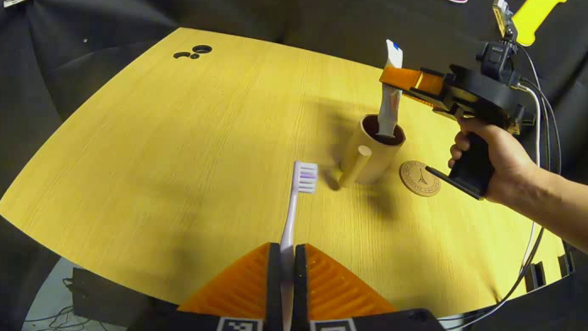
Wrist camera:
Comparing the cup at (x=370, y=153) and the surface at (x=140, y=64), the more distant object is the surface at (x=140, y=64).
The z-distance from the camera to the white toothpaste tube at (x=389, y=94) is 36.4 cm.
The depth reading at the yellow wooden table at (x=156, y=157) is 39.1 cm.
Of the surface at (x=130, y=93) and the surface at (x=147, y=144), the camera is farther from the surface at (x=130, y=93).
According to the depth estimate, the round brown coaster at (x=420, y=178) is 47.7 cm from the camera.
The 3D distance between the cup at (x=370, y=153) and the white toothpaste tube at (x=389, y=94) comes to 10.3 cm.
